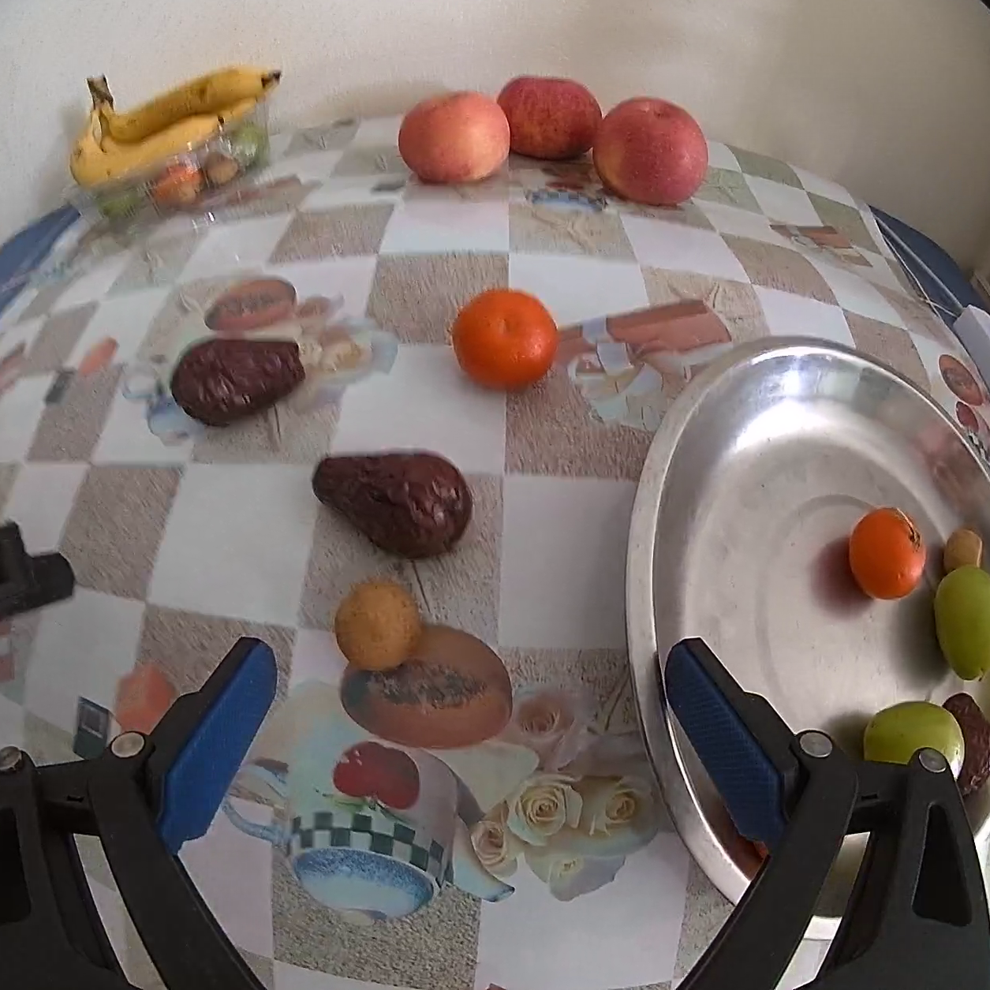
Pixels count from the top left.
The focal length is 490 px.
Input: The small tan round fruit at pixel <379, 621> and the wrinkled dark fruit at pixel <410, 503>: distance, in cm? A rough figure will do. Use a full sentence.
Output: The small tan round fruit at pixel <379, 621> and the wrinkled dark fruit at pixel <410, 503> sit about 3 cm from each other.
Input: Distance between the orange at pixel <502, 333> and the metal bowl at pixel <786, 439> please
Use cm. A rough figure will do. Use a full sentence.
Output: The 3D distance between the orange at pixel <502, 333> and the metal bowl at pixel <786, 439> comes to 13 cm.
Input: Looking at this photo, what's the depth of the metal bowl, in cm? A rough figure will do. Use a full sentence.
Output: Along the camera's viewing axis, the metal bowl is 17 cm out.
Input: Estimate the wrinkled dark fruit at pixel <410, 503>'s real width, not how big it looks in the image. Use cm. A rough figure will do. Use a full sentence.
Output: For the wrinkled dark fruit at pixel <410, 503>, the width is 3 cm.
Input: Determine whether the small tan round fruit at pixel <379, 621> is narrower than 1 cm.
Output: No
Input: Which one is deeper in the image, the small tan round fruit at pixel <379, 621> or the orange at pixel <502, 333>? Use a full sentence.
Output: Out of the orange at pixel <502, 333> and the small tan round fruit at pixel <379, 621>, the one further from the camera is the orange.
